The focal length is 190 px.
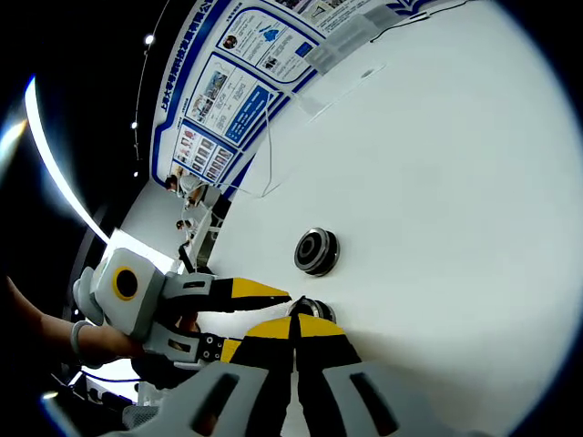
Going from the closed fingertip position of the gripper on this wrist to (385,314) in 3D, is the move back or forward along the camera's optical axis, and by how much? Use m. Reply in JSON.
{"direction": "back", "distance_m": 0.022}

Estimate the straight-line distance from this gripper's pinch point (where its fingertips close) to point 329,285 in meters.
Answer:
0.041

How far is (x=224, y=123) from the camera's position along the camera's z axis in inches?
89.73

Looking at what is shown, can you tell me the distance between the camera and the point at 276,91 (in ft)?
6.005

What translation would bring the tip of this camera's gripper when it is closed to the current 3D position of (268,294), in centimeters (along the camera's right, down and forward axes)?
(-2.5, -0.9, 1.5)

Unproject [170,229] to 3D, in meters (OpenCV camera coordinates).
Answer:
(-2.859, 0.106, 3.787)

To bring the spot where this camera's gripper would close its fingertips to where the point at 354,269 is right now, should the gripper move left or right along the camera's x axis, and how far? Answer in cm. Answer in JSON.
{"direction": "right", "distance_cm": 4.3}

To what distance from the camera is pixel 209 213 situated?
6.658 feet

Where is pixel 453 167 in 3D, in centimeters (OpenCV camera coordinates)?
(11.7, -4.2, 10.2)

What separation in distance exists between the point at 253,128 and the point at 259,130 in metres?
0.080

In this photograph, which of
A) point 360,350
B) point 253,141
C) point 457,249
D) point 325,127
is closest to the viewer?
point 457,249

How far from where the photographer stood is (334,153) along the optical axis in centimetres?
26.3

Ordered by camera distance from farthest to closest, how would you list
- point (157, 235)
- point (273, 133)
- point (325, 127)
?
point (157, 235), point (273, 133), point (325, 127)

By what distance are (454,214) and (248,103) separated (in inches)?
98.87

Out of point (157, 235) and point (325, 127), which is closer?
point (325, 127)

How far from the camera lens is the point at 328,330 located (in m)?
0.086

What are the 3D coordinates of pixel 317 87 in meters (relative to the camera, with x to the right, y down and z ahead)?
(0.098, -0.598, 0.680)

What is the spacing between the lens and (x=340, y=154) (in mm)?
249

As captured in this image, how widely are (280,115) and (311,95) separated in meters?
1.679

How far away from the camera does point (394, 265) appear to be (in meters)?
0.116

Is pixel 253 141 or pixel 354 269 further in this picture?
pixel 253 141

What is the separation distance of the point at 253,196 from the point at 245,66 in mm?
2014

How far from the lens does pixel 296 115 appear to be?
2.143 ft

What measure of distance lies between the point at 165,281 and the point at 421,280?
213 millimetres

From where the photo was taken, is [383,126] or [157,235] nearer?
[383,126]

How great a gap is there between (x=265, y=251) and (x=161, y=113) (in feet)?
10.812

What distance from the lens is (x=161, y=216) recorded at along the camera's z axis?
3.712 m
